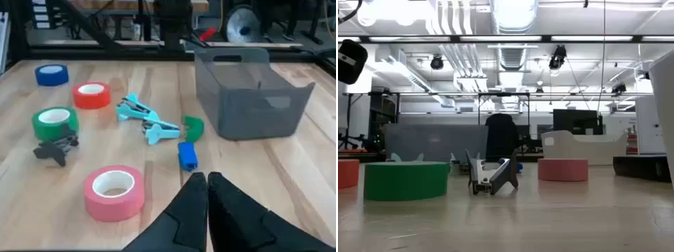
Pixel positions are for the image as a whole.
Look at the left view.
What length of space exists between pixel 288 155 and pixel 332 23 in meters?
3.874

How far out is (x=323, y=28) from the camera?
12.043 feet

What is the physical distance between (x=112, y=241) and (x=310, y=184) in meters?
0.233

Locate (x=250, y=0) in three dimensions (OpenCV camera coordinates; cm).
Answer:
(93.4, -140.7, 337.3)

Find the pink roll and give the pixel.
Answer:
(112, 193)

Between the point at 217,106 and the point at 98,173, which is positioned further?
the point at 217,106

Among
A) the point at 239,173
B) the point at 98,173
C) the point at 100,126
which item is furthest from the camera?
the point at 100,126

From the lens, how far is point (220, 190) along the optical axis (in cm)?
8.8

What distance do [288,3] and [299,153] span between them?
3.506 meters

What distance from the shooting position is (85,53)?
73.7 centimetres

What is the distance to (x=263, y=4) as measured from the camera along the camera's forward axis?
3.402 meters

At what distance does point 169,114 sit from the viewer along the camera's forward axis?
0.494 metres

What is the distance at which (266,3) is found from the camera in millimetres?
3388

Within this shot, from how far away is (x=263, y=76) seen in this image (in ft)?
1.798

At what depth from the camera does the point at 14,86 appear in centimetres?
59.4

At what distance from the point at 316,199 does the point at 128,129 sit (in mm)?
270

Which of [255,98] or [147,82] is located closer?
[255,98]

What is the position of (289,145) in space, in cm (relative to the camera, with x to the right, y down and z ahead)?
(17.2, 2.8, 41.3)
